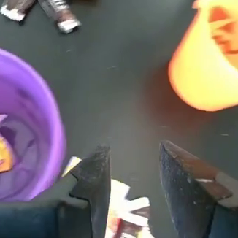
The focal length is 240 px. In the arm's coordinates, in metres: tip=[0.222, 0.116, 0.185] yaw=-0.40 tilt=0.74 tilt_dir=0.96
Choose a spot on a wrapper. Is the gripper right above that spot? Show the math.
Wrapper: pixel (116, 229)
Where the gripper would land: (90, 186)
Error right in the image ≈ 0.029 m
Error up in the image ≈ -0.046 m
Image right, in the arm's axes = (cos(yaw), sin(yaw)) = (cos(-0.40), sin(-0.40)) = (0.921, -0.389)
Image up, in the arm's axes = (-sin(yaw), cos(yaw)) = (0.389, 0.921)
Move = error right * image right + error up * image up = 0.029 * (0.921, -0.389) + (-0.046) * (0.389, 0.921) = (0.009, -0.054) m
New position = tip + move = (0.222, 0.116) + (0.009, -0.054) = (0.231, 0.062) m
Distance to move = sqrt(0.009^2 + (-0.054)^2) = 0.055 m
Lined up (within 0.02 m)? 0.055 >= 0.02, so no
